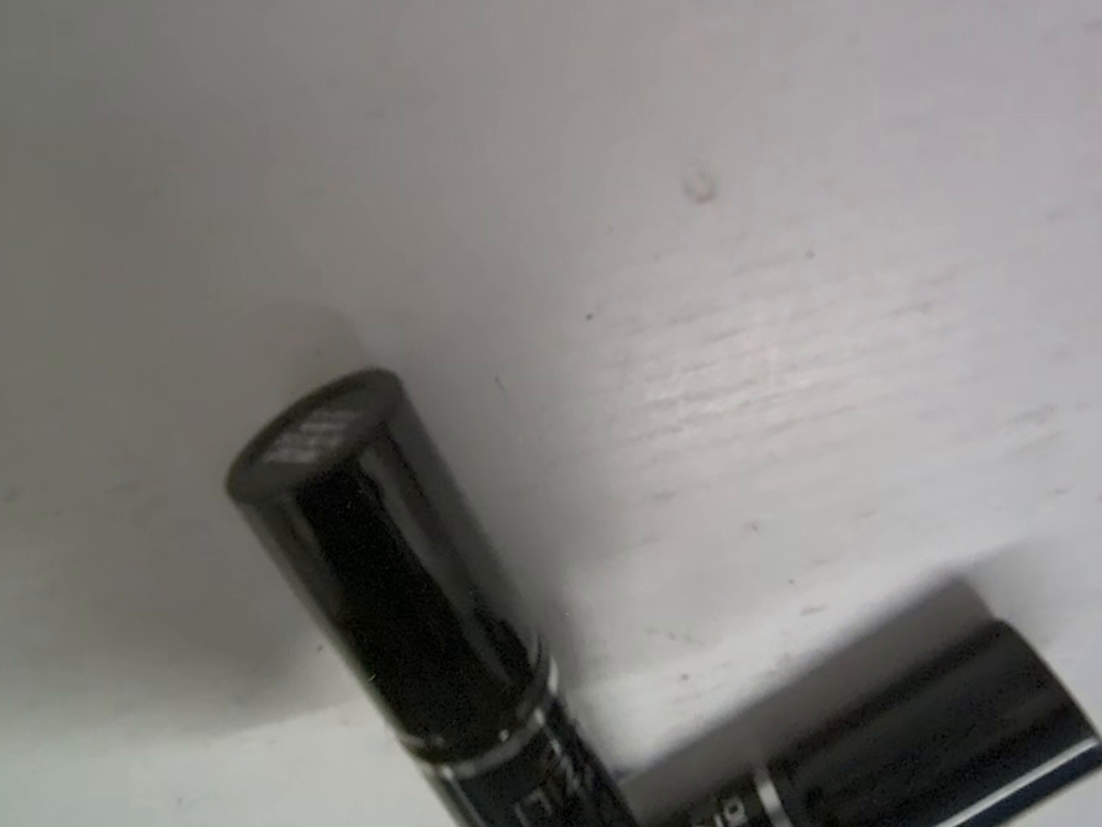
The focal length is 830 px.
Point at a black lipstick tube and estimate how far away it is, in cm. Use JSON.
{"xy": [338, 485], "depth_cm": 7.8}
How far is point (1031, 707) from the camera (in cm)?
10.4
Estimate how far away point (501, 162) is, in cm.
8.5
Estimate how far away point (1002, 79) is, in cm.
8.6
